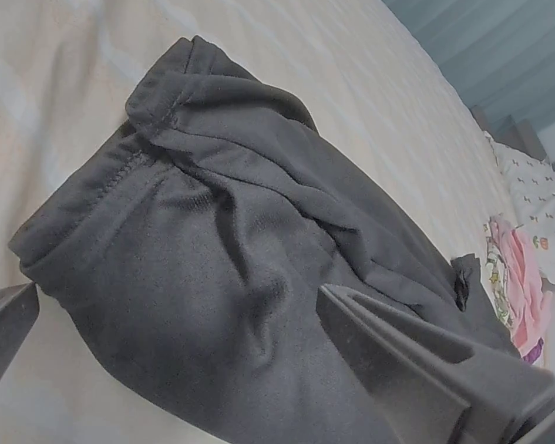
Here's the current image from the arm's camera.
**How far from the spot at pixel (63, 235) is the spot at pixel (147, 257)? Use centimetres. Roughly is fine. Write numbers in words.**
Three centimetres.

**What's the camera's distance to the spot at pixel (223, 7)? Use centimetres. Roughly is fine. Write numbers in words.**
Twenty-two centimetres.

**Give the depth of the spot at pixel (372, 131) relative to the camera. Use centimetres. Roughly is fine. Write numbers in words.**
Thirty-four centimetres.

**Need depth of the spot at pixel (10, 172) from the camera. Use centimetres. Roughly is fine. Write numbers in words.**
Nine centimetres.

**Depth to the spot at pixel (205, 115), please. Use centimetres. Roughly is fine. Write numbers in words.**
Fourteen centimetres.

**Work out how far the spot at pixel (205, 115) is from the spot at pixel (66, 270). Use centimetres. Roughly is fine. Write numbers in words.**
Ten centimetres.

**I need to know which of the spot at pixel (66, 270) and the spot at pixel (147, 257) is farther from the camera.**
The spot at pixel (147, 257).

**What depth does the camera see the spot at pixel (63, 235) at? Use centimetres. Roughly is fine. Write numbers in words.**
Nine centimetres.

